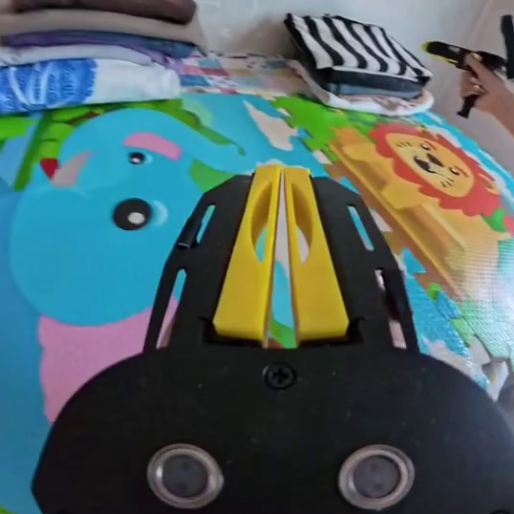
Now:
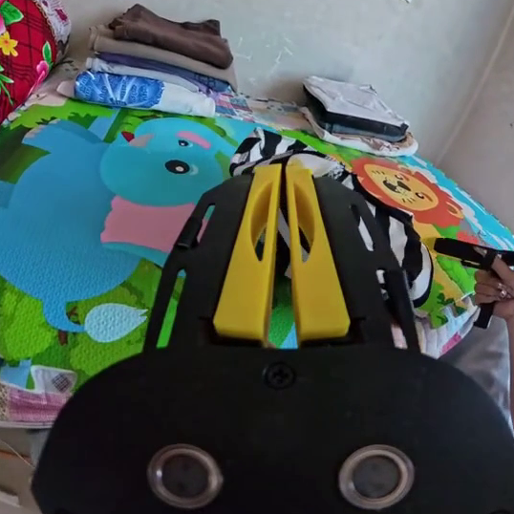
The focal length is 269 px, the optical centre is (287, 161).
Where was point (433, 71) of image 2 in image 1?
[434, 9]
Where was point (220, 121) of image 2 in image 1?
[188, 102]
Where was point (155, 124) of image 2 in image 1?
[92, 128]
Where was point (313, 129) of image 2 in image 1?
[313, 91]
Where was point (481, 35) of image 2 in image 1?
out of view
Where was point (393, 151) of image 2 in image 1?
[408, 109]
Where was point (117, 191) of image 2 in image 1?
[45, 302]
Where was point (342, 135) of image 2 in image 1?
[351, 97]
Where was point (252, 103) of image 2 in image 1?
[228, 63]
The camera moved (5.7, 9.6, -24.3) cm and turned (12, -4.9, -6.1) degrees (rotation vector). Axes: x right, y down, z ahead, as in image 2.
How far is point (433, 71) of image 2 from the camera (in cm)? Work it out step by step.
Match in image 1: (434, 9)
Lens distortion: too large to triangulate
Depth ≈ 152.6 cm
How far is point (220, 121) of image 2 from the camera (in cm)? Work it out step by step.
Match in image 1: (188, 102)
Lens distortion: too large to triangulate
Depth ≈ 82.3 cm
